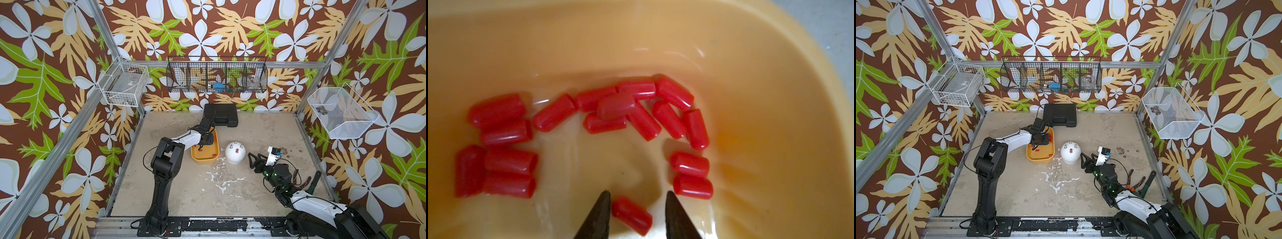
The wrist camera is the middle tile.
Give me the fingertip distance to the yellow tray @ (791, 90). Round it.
3 in.
